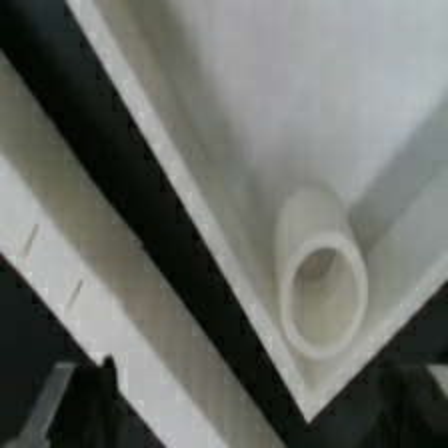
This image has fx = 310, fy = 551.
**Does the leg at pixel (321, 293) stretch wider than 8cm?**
No.

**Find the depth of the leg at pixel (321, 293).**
14.8cm, roughly.

